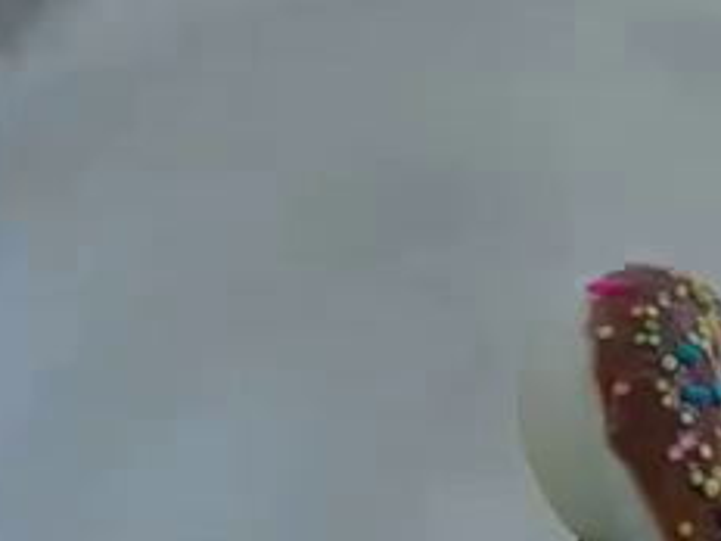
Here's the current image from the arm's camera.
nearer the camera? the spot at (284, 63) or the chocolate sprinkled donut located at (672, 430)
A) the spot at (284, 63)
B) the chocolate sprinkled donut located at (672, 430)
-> B
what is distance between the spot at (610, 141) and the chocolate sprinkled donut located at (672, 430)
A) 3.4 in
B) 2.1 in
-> B
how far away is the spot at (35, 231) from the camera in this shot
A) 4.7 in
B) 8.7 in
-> A
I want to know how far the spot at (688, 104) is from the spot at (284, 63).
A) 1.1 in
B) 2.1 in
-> B
